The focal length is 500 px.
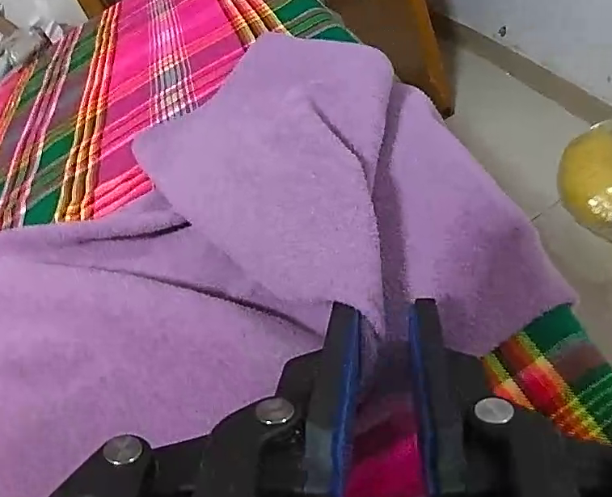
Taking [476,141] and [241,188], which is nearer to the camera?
[241,188]

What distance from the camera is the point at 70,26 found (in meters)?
1.423

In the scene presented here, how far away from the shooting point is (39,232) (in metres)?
0.201

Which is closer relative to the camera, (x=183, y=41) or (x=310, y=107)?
(x=310, y=107)

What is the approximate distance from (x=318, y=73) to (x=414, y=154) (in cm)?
6.7

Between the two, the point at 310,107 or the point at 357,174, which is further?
the point at 310,107

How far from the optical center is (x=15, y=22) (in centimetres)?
134.4

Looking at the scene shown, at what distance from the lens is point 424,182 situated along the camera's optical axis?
0.163 metres

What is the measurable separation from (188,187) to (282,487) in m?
0.136

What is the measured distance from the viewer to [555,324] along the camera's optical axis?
0.120m

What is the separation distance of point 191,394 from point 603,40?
103.0 cm

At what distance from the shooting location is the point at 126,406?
0.147 meters

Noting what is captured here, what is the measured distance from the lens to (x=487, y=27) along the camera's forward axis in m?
1.224

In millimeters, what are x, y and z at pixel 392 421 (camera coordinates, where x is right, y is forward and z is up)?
(21, 122, -45)

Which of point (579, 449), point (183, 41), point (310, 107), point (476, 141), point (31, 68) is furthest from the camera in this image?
point (476, 141)

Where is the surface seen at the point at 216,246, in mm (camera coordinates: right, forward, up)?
(-33, 180, 0)

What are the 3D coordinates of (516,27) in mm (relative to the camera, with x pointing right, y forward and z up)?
(527, 1092, 561)

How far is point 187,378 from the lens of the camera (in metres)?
0.147

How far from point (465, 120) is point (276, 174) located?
1144 millimetres

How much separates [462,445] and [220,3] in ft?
1.347

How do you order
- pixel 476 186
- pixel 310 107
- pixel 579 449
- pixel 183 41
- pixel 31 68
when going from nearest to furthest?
pixel 579 449
pixel 476 186
pixel 310 107
pixel 183 41
pixel 31 68

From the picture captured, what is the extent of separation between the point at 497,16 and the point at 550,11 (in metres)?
0.245

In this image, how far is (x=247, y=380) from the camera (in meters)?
0.140
